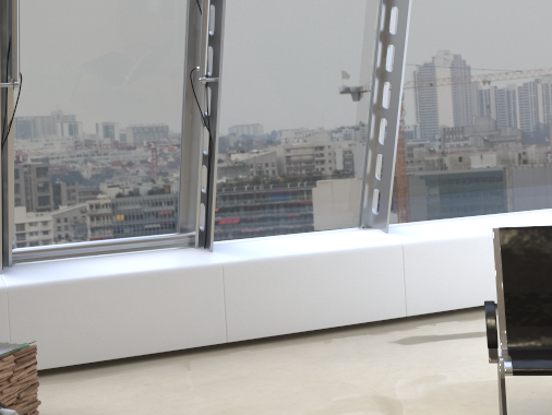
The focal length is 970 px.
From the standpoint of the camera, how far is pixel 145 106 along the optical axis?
6.95 m

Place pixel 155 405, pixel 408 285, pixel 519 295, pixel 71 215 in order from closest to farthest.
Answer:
pixel 519 295, pixel 155 405, pixel 71 215, pixel 408 285

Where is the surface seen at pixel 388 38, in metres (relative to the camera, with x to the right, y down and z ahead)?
(0.89, -1.33, 7.58)

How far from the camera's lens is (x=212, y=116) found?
274 inches

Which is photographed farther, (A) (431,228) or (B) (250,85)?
(A) (431,228)

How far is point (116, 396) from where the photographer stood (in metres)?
5.84

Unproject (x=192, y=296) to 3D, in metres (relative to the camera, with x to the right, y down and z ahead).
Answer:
(-0.60, 0.63, 6.93)

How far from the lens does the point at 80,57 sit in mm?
6631

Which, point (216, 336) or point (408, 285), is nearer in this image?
point (216, 336)

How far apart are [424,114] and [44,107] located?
10.4 feet

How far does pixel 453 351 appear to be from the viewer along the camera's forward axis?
21.7 ft

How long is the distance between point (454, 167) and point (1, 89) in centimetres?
391

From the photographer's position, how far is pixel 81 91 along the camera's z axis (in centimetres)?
671

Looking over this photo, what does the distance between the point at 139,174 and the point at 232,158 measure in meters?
0.75

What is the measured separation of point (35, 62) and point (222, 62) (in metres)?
1.28

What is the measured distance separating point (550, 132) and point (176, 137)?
3561mm

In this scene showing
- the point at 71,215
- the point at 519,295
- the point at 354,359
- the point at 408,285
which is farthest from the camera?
the point at 408,285

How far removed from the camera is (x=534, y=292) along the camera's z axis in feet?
15.8

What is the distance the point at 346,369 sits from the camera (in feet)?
20.5

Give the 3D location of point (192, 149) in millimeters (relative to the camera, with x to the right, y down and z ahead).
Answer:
(-618, -432, 7124)

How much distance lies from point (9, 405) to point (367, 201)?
3715mm

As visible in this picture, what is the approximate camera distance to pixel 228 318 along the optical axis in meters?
7.05

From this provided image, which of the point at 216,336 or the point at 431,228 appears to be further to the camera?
the point at 431,228
